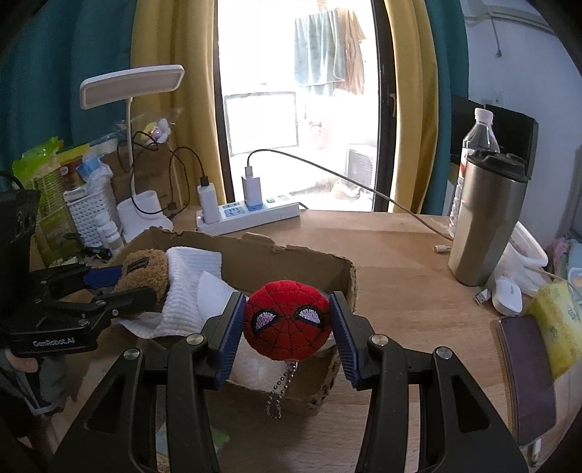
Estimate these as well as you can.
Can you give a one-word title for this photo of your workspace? Tabletop
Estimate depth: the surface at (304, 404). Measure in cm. 9.7 centimetres.
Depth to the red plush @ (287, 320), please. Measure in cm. 10.8 centimetres.
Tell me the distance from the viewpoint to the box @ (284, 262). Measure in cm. 21.4 centimetres.
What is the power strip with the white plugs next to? It is on the table next to the window, behind the open cardboard box.
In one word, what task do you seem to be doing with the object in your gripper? Packing
